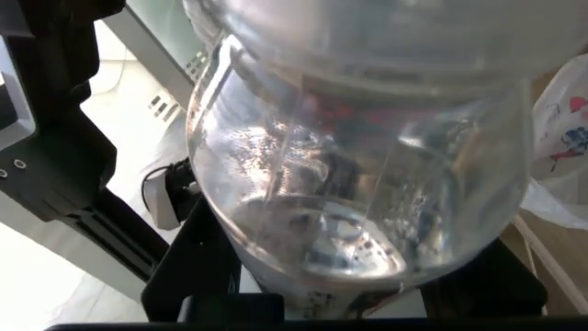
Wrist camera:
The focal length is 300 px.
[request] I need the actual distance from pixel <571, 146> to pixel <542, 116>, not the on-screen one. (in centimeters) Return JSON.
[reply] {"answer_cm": 7.2}
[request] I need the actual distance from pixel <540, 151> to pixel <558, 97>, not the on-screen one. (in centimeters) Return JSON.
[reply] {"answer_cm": 8.6}
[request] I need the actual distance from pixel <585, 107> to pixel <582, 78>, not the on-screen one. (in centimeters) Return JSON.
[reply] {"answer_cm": 4.4}
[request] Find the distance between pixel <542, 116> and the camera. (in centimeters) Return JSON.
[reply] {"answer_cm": 46.8}
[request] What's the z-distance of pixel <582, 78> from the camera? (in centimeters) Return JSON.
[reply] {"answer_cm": 45.3}
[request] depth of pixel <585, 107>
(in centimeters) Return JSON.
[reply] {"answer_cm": 46.2}
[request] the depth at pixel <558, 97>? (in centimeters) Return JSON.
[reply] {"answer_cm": 46.0}
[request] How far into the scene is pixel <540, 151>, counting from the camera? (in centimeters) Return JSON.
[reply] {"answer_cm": 49.0}
